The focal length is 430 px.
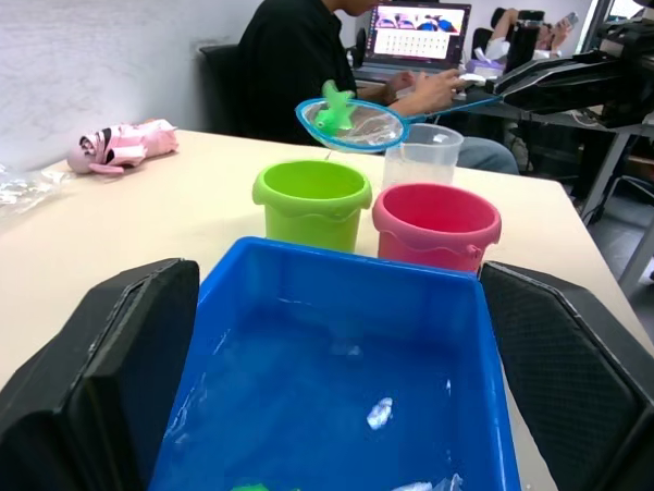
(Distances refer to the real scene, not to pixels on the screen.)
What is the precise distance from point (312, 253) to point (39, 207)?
0.43 meters

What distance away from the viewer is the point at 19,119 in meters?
0.63

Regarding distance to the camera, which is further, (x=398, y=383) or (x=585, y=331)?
(x=398, y=383)

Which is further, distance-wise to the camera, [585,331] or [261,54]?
[261,54]

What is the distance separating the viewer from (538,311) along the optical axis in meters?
0.08

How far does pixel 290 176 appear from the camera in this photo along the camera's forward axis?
46.3cm

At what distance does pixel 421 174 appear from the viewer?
543mm

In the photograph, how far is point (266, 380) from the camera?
1.007ft

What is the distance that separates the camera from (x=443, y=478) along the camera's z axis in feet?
0.80

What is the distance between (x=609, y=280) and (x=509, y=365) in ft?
1.54

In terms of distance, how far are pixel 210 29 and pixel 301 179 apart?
76.4 centimetres

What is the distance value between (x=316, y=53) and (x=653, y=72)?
2.757ft

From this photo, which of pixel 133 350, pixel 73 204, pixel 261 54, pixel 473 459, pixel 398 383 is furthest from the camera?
pixel 261 54

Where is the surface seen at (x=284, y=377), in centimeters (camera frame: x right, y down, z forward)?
(-3.1, 9.6, 31.0)

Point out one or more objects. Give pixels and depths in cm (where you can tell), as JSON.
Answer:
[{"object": "pink bucket", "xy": [436, 224]}, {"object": "cup", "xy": [421, 155], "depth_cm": 52.6}]

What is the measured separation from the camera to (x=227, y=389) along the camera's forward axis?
11.72 inches

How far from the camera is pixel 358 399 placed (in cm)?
29.6

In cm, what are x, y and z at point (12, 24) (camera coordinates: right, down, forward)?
(-44.3, -31.1, 60.0)
